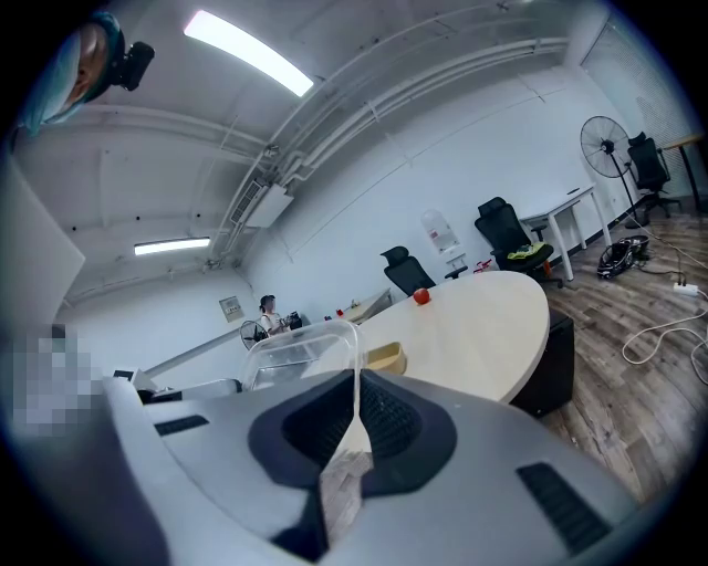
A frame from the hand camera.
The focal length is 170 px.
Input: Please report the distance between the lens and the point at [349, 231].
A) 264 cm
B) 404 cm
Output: A) 264 cm
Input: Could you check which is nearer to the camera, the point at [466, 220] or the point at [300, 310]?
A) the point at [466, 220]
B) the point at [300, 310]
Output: A) the point at [466, 220]
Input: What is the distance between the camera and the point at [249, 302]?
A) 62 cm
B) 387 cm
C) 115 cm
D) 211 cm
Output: B) 387 cm
